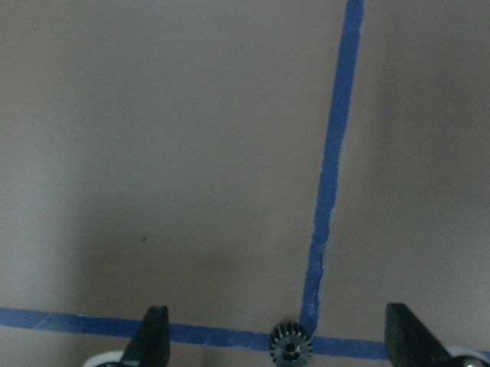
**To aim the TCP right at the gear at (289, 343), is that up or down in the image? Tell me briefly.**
Camera frame says down.

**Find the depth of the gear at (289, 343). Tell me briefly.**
18.6 cm, roughly.

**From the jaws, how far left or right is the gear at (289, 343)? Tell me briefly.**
Best guess: 1.0 cm right.

